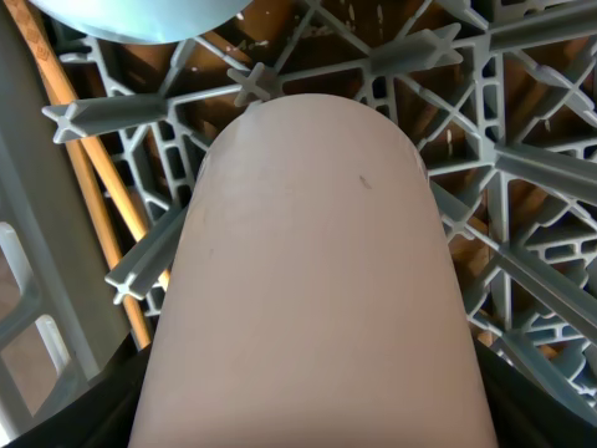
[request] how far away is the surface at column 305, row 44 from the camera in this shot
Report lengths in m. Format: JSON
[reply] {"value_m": 0.181}
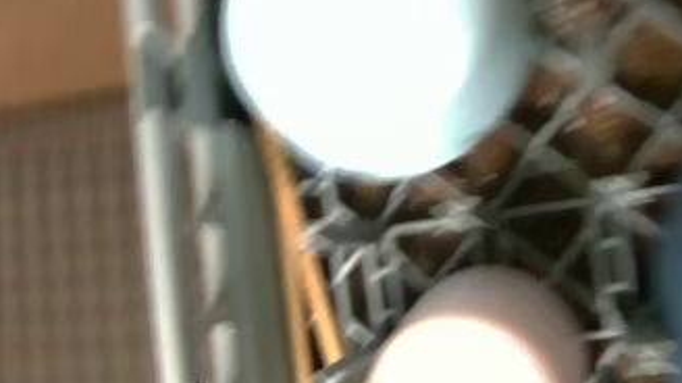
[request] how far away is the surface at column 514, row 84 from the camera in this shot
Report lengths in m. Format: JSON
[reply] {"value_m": 0.254}
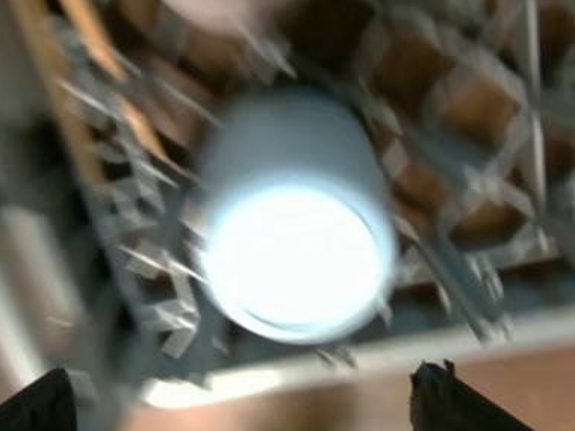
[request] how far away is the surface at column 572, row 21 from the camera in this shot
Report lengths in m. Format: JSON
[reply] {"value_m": 0.212}
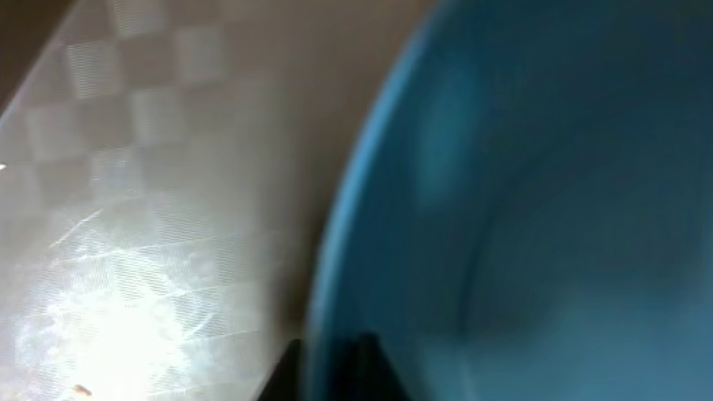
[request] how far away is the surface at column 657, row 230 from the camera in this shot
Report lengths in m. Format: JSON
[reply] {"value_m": 0.117}
